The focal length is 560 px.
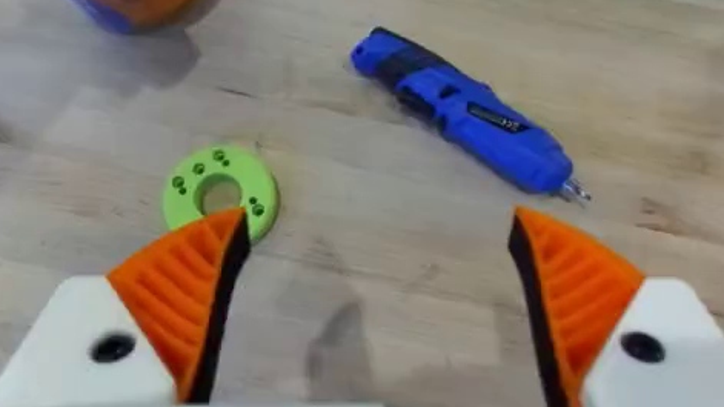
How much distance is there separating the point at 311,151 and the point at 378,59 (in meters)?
0.096

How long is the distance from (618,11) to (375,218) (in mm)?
298

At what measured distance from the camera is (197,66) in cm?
49.9

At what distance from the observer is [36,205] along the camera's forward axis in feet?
1.519

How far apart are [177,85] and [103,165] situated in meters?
0.093

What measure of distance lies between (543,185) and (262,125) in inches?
9.31

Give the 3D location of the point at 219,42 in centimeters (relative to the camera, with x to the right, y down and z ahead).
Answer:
(-13.0, -14.6, 50.6)

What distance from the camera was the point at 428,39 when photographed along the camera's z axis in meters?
0.505

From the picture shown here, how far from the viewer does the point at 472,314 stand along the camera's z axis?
1.430 feet

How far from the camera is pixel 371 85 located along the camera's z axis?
0.492 metres

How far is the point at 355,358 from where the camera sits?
42.7 cm

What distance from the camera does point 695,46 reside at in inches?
19.67

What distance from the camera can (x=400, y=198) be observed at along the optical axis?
463mm

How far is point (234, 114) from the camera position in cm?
48.5

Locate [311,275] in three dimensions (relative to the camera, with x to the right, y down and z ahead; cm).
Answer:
(-4.0, 5.7, 44.5)

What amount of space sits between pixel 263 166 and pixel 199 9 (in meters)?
0.178

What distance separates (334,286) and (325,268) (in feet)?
0.054

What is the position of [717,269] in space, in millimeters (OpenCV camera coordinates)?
(280, 52, 443)
